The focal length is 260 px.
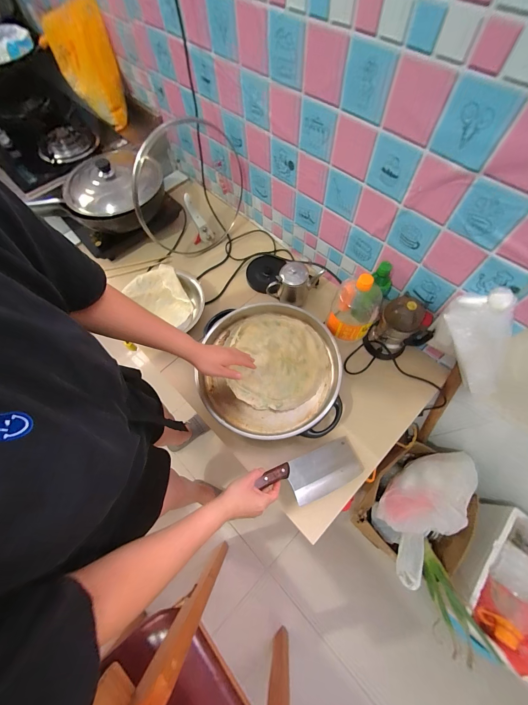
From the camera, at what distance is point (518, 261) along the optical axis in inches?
18.27

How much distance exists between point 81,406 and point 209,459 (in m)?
1.141

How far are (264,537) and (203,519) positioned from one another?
0.904 meters

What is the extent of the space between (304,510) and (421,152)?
0.774 meters

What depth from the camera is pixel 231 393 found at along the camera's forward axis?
26.56 inches

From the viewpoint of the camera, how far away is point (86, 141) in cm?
104.5

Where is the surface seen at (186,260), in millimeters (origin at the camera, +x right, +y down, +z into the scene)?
(-277, -325, 965)

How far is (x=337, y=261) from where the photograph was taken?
80.8 centimetres

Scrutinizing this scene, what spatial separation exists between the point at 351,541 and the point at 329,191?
1334 millimetres

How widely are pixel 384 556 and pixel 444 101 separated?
1.437 m

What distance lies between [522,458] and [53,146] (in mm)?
1868

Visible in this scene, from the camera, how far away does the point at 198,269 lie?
95.3 centimetres

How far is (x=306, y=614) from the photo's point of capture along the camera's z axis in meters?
1.009

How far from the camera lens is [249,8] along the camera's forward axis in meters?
0.541

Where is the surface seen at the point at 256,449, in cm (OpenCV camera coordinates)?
(-2.1, 26.5, 69.5)

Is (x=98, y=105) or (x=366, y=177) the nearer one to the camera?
(x=366, y=177)

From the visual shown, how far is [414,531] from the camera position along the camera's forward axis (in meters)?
0.790

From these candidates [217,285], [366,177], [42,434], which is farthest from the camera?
[217,285]

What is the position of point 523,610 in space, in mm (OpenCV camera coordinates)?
(839, 836, 782)

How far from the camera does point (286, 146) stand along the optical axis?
2.221ft

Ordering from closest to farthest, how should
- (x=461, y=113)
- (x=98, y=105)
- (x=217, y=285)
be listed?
(x=461, y=113) → (x=217, y=285) → (x=98, y=105)

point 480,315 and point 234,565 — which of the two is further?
point 234,565

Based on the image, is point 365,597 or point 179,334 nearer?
point 179,334
